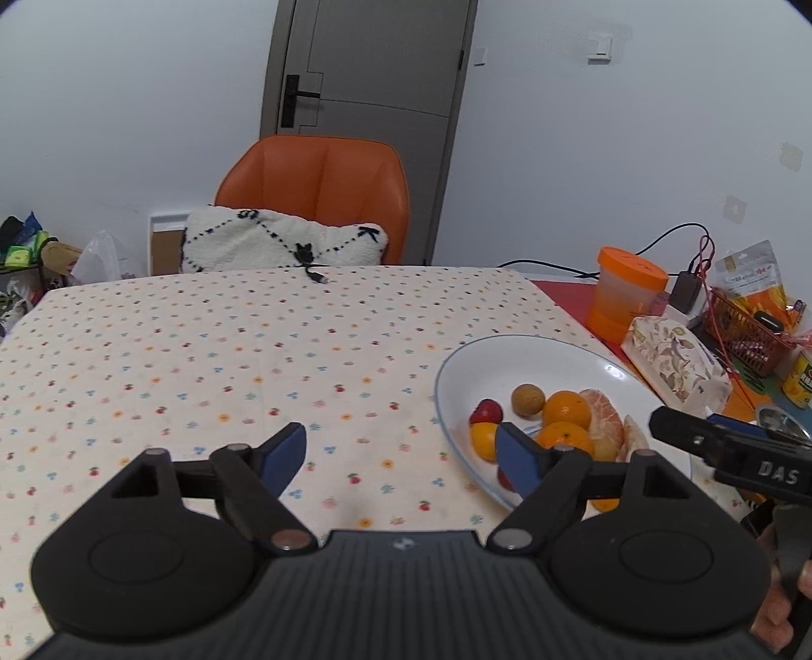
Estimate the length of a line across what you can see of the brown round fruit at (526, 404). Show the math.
Physical size ≈ 2.6 cm
Opposite edges: (522, 417), (533, 385)
Apparent size = √((533 − 522)² + (417 − 385)²) = 34 px
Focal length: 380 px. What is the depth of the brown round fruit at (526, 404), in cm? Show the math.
Depth = focal length × physical size ÷ apparent size = 380 × 2.6 ÷ 34 = 29.1 cm
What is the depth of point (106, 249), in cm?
109.1
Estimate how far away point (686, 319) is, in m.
0.505
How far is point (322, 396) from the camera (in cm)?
27.8
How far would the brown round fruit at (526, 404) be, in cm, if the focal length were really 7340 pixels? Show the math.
Depth = focal length × physical size ÷ apparent size = 7340 × 2.6 ÷ 34 = 561.3 cm
